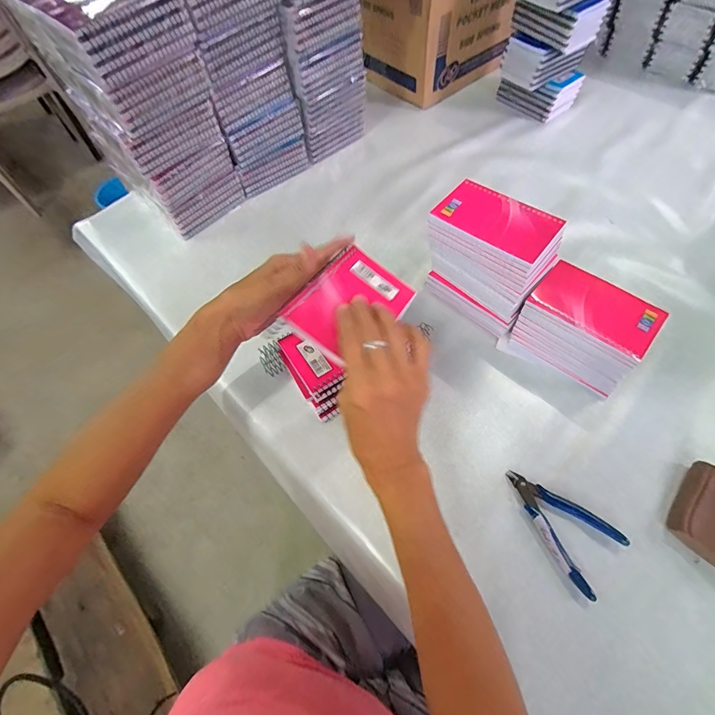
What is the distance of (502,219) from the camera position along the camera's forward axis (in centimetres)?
42.6

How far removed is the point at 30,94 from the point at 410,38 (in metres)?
2.262

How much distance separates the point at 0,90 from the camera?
1.900 m

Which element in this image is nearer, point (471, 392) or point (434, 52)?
point (471, 392)

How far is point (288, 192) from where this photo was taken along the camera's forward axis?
2.255 ft

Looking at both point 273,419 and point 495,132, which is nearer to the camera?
point 273,419

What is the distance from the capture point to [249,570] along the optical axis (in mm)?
1057

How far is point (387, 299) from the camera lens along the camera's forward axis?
36.7cm

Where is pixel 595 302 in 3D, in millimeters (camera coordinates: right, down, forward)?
(276, -63, 431)

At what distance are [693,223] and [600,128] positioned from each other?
29.3cm

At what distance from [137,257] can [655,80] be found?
3.794 feet

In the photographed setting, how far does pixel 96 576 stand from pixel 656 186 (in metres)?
1.558

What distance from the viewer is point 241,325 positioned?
0.371 m

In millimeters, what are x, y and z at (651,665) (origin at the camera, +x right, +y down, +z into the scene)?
(253, 266, 321)

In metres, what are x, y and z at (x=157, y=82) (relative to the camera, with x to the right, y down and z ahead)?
(-0.251, -0.345, 0.481)

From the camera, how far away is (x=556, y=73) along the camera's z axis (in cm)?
71.3

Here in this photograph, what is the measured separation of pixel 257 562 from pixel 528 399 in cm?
93.5

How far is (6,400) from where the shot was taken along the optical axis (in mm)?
1607

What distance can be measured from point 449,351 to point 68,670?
121.9cm

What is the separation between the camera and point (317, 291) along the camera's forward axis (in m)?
0.337

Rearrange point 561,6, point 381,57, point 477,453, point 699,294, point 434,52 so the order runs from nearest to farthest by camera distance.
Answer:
point 477,453
point 699,294
point 561,6
point 434,52
point 381,57

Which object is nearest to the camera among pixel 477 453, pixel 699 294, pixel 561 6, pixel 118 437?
pixel 118 437

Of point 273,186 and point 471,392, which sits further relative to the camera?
point 273,186
